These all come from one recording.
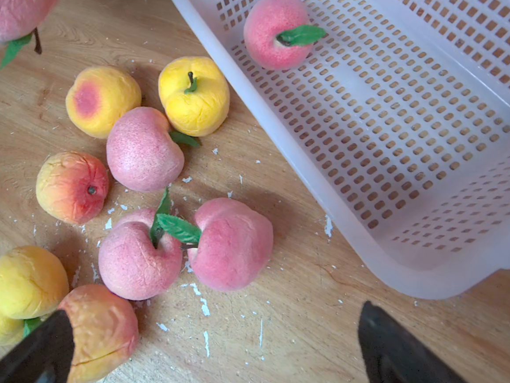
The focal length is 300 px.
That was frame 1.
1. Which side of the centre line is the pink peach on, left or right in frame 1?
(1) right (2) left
(2) left
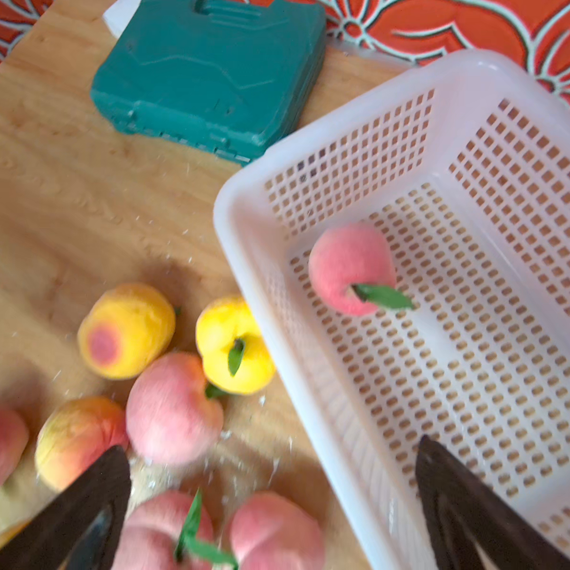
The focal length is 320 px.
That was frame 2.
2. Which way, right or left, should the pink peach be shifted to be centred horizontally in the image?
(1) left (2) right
(2) right
